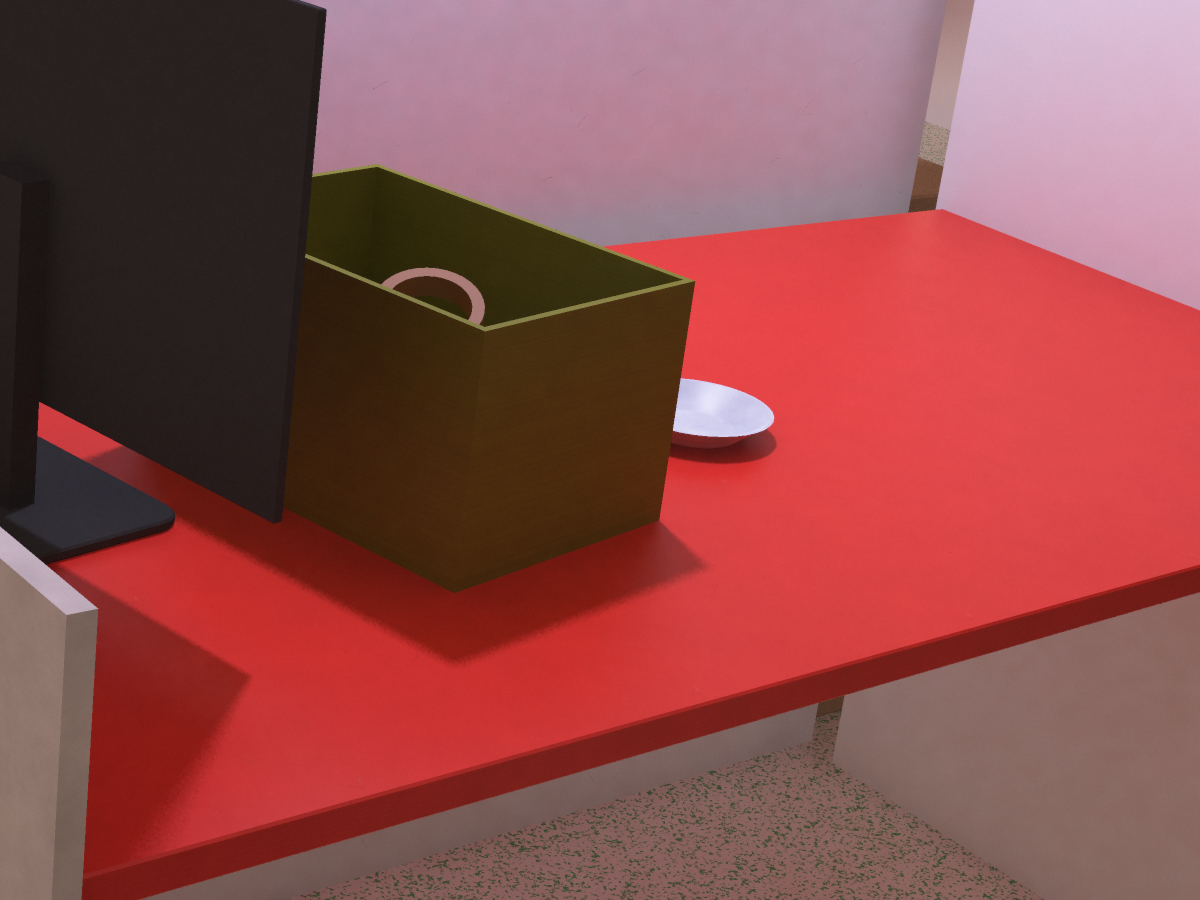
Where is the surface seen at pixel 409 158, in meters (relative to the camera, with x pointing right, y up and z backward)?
(-0.217, 0.332, -2.688)

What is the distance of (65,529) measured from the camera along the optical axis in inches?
73.34

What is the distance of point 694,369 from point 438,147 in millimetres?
466

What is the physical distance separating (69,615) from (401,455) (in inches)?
22.15

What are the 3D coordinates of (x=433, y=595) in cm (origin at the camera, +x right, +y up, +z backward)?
(-13.1, -11.5, -186.1)

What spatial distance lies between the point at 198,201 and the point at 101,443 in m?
0.43

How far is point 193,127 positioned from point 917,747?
1.96 metres

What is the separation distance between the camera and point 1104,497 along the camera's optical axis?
88.83 inches

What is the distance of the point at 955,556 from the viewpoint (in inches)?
81.62

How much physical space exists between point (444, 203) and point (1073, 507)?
65.3 centimetres

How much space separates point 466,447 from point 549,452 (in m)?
0.10

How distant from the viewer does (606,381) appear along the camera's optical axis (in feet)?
6.34

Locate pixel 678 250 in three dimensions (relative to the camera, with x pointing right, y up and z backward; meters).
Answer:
(0.095, 0.241, -2.850)

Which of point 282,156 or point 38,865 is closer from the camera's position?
point 38,865

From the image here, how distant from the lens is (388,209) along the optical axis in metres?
2.19

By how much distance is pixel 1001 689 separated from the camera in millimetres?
3239

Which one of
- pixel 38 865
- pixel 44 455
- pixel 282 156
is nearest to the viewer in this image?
pixel 38 865

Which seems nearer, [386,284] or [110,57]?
[110,57]

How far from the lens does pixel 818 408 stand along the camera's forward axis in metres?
2.39

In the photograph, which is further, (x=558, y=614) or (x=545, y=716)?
(x=558, y=614)

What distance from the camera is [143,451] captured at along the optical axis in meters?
1.80

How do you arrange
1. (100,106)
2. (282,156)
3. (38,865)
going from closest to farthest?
(38,865) < (282,156) < (100,106)

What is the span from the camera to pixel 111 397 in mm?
1809
